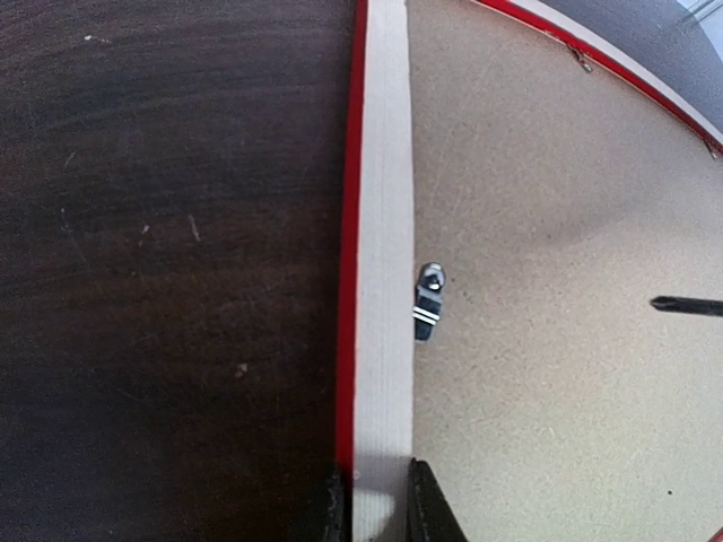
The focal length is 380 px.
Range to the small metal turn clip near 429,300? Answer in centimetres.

10.8 cm

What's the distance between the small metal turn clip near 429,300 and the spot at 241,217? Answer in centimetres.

6.0 cm

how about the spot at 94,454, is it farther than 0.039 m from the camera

yes

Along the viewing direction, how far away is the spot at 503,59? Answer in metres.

0.148 m

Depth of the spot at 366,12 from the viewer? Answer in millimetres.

123 mm

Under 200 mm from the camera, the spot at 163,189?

yes

